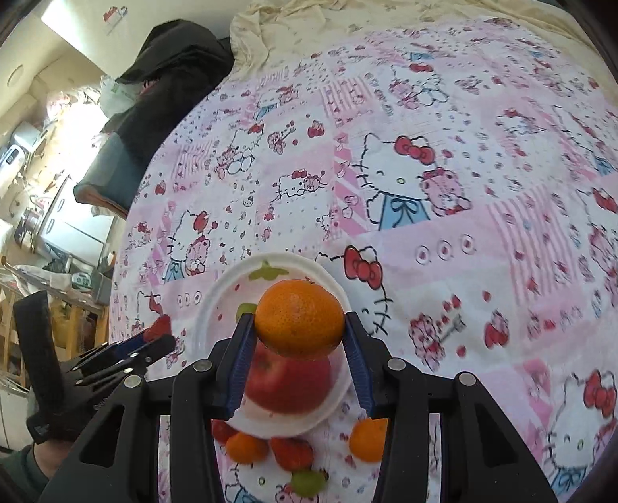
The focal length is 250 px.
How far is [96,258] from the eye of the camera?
5.810 feet

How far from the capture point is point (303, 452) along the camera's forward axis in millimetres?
167

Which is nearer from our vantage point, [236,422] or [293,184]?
[236,422]

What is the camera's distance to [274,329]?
0.10 metres

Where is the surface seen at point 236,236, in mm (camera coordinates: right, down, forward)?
(-97, -20, 320)

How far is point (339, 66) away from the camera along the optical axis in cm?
40.1

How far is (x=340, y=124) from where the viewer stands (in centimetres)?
32.1

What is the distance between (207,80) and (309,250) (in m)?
0.98

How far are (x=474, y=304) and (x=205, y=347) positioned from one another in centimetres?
29.2

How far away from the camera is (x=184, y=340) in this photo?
11.40 inches

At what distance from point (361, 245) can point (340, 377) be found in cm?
12.4

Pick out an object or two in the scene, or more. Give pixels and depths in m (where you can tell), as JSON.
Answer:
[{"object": "grape", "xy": [307, 482]}, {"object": "mandarin", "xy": [299, 319], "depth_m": 0.102}, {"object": "strawberry", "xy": [293, 452], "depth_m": 0.164}, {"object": "apple", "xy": [289, 384], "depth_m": 0.168}]

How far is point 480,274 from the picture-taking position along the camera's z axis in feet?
0.57

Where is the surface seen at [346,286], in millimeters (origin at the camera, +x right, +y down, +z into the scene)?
(36, 33, 234)

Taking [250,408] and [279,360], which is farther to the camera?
[250,408]

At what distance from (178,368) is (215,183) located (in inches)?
11.79

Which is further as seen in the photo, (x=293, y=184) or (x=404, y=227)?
(x=293, y=184)

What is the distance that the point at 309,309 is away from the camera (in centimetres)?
10.4
